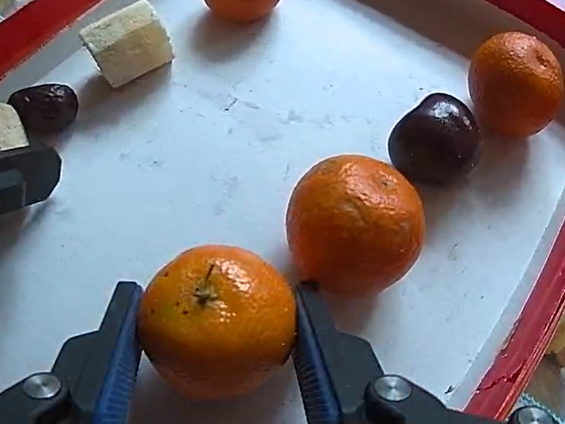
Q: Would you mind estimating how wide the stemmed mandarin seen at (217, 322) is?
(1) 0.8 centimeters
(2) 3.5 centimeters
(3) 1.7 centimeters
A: (2) 3.5 centimeters
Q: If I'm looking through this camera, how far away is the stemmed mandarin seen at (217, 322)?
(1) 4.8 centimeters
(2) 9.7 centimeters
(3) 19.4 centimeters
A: (2) 9.7 centimeters
